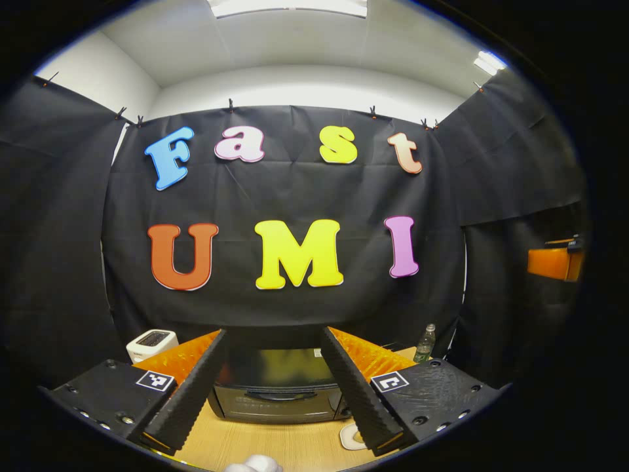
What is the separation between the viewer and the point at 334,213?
0.810m

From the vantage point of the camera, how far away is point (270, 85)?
2.915ft

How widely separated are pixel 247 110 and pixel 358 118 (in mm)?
562

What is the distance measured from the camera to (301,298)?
696 mm

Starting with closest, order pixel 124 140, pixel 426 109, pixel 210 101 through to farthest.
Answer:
pixel 124 140 < pixel 210 101 < pixel 426 109

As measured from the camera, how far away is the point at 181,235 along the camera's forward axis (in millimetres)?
655

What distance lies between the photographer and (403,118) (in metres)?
1.007

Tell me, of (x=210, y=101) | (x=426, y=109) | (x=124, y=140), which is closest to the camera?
(x=124, y=140)

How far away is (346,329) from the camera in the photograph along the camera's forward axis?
0.708m

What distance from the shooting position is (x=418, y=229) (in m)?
0.848

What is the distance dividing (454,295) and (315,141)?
3.345 ft

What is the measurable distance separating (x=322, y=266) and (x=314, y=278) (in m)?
0.056

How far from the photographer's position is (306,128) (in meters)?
0.858

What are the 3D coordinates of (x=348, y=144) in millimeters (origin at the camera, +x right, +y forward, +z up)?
(176, 885, 480)

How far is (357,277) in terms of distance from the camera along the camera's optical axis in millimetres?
750

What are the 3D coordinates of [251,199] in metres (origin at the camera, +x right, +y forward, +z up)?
(-0.236, 0.754, 0.158)

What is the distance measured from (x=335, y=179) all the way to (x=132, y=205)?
0.860 meters

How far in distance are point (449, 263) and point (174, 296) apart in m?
1.160

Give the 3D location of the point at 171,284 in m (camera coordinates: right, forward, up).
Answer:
(-0.503, 0.602, -0.201)

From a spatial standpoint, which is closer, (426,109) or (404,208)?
(404,208)

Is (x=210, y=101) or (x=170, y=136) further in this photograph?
(x=210, y=101)

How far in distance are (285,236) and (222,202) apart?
0.928ft
